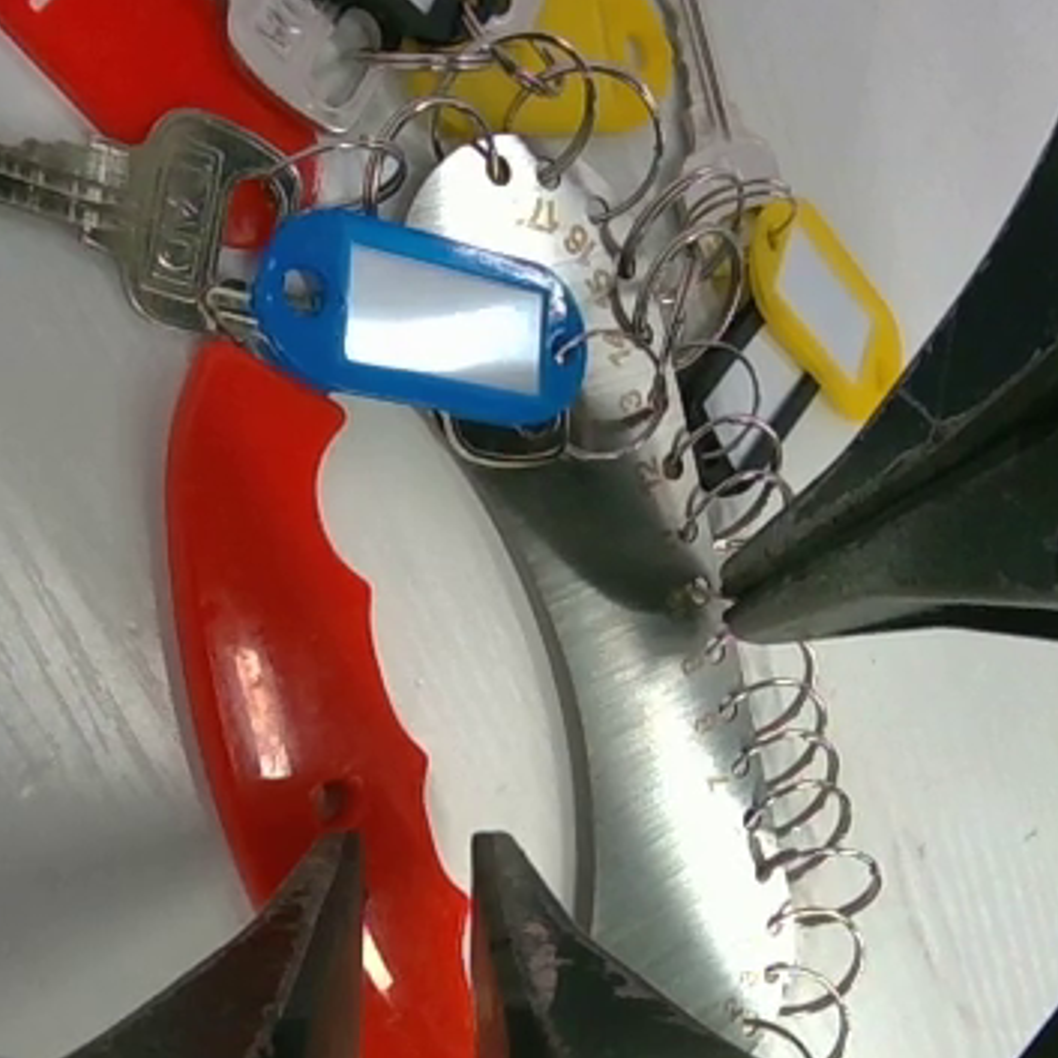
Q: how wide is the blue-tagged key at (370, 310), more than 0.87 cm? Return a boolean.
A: True
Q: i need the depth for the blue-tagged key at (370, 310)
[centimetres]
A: I'd say 14.5 cm.
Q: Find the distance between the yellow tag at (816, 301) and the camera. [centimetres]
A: Estimated at 20.0 cm.
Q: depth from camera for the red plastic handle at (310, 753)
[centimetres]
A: Around 15.2 cm.
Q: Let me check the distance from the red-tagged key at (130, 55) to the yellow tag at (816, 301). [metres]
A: 0.121 m or so.
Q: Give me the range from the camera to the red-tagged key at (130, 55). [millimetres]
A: That's 133 mm.
